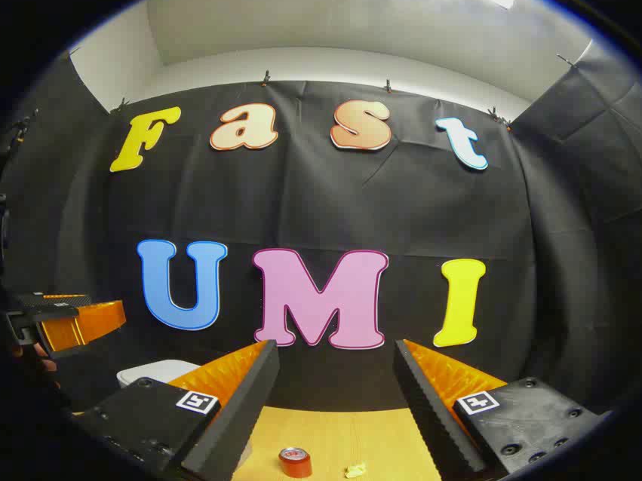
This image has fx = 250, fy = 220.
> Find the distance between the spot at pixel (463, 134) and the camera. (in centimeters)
74.7
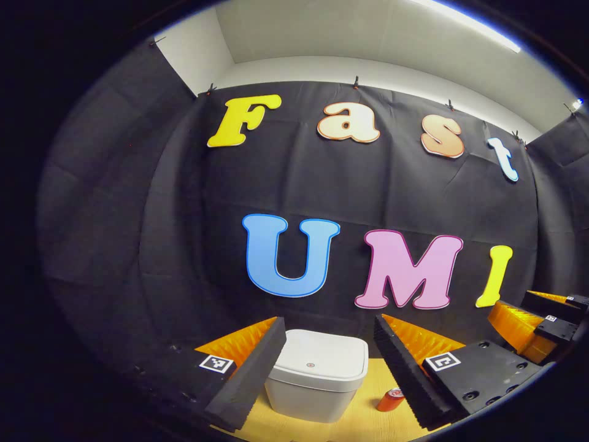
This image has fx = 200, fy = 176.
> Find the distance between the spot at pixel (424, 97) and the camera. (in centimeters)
58.6
